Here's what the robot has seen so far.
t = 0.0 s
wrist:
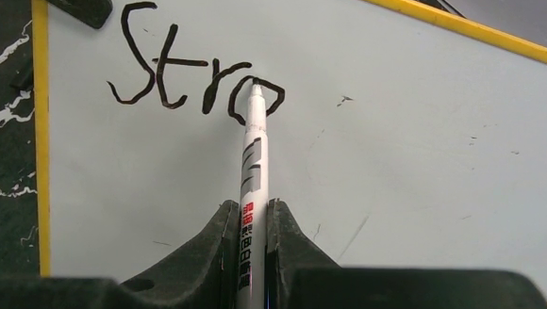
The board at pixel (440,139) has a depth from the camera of 0.206 metres.
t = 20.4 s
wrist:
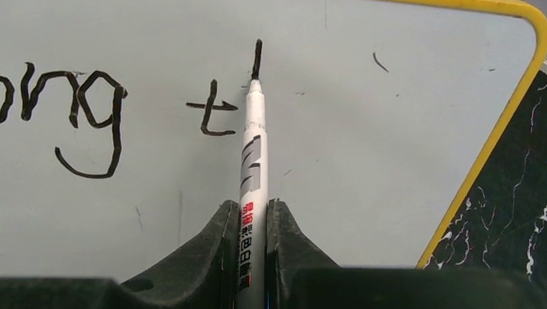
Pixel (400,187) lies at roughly 0.234 metres from the camera.
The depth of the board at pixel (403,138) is 0.212 metres.
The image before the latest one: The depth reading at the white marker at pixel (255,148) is 0.158 metres.
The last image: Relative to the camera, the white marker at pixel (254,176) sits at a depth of 0.138 metres.
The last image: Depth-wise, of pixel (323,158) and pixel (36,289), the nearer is pixel (36,289).
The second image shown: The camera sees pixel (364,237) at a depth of 0.259 metres.
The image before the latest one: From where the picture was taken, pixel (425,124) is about 0.201 metres away.
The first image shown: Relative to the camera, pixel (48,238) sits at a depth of 0.241 metres.
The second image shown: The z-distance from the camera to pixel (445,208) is 0.246 metres.
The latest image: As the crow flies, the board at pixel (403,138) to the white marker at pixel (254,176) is 0.106 metres.
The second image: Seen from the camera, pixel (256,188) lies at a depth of 0.134 metres.
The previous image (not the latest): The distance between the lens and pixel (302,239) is 0.103 metres.
